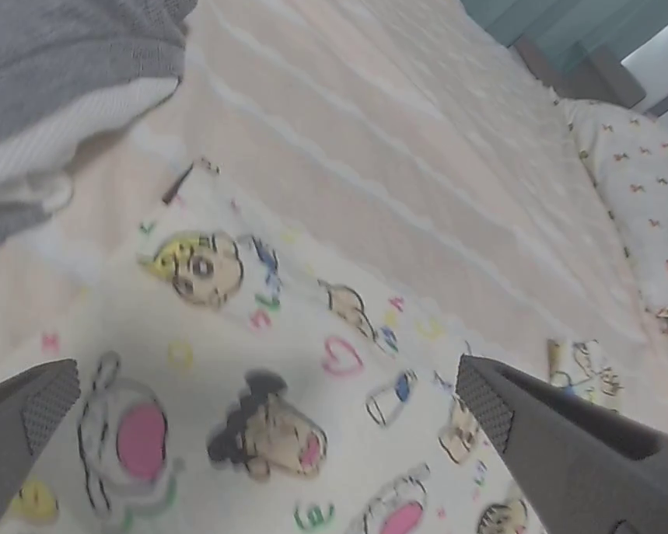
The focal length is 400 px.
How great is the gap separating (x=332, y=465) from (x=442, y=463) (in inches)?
3.30

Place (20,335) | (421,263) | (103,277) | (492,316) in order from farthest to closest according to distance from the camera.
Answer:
1. (492,316)
2. (421,263)
3. (103,277)
4. (20,335)

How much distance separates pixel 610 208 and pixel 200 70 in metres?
0.965

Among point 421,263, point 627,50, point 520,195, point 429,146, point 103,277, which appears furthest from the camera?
point 627,50

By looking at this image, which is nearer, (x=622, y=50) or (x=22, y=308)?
(x=22, y=308)

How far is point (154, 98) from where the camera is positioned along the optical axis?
0.189 meters

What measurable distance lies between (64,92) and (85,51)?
0.022 metres

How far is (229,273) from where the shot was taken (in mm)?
175

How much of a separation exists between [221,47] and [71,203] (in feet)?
0.573

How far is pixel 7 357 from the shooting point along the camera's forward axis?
0.400ft

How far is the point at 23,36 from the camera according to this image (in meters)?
0.098

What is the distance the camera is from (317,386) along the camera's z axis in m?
0.195

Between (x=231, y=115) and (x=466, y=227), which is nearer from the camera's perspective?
(x=231, y=115)

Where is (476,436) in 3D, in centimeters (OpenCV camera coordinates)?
(9.6, 11.5, 26.7)

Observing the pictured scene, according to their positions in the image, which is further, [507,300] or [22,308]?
[507,300]

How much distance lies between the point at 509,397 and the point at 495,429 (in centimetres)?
1.0

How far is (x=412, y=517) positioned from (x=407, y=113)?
0.347 metres

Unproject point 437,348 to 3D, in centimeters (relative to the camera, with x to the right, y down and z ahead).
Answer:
(6.6, 5.3, 26.5)

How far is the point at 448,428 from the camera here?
0.825 feet

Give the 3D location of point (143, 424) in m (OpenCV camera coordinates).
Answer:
(-0.068, 0.062, 0.141)

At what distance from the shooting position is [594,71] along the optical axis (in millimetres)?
1273

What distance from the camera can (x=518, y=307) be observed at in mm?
384

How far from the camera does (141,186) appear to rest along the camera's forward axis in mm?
184
